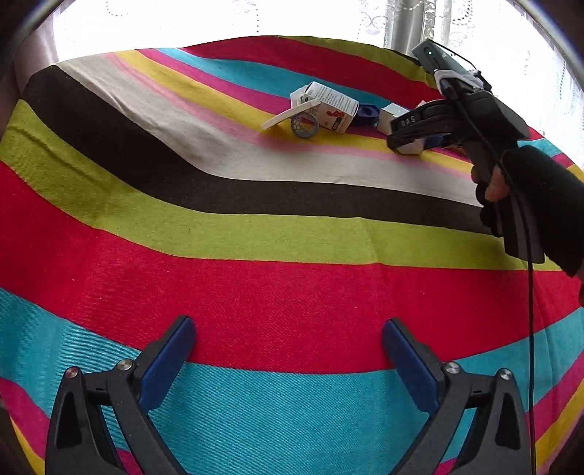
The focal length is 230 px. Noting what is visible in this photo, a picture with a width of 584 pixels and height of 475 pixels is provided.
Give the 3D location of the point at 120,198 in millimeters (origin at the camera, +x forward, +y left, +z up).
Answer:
(126, 121, 39)

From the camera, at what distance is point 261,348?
4.10 inches

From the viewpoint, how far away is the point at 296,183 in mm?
185

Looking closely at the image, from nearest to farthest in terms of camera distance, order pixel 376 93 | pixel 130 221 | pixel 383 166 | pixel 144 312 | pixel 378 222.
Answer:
pixel 144 312 → pixel 130 221 → pixel 378 222 → pixel 383 166 → pixel 376 93

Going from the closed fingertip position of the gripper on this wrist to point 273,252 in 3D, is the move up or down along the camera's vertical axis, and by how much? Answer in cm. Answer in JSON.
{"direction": "up", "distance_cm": 3.4}

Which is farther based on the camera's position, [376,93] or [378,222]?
[376,93]

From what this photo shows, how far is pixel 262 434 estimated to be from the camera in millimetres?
78

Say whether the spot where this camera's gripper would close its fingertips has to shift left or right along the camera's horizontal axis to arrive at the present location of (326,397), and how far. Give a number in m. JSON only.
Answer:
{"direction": "right", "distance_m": 0.018}

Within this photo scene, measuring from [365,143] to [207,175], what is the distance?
0.629 feet

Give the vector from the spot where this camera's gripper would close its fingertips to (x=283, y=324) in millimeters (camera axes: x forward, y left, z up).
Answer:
(-18, 2, -3)

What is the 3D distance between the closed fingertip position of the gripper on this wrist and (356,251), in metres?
0.06

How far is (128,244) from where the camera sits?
12.0cm

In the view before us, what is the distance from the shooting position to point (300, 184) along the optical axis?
0.18 meters

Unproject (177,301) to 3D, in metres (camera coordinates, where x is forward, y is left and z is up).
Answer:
(0.116, 0.063, -0.028)

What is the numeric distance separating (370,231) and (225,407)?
0.465 ft

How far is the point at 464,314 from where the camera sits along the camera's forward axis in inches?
4.34

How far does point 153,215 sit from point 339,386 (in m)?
0.16

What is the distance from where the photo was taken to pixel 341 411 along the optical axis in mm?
84

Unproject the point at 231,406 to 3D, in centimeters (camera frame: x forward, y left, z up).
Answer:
(8.5, 2.6, -7.2)

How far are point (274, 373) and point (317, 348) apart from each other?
0.03 meters

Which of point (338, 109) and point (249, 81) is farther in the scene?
point (249, 81)

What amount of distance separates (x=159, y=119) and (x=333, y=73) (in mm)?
270

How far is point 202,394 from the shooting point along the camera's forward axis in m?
0.09

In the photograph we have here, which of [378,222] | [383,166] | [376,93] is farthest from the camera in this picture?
[376,93]

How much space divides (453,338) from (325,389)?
0.08 m

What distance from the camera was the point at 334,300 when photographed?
0.396 ft

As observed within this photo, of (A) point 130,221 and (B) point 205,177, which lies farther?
(B) point 205,177
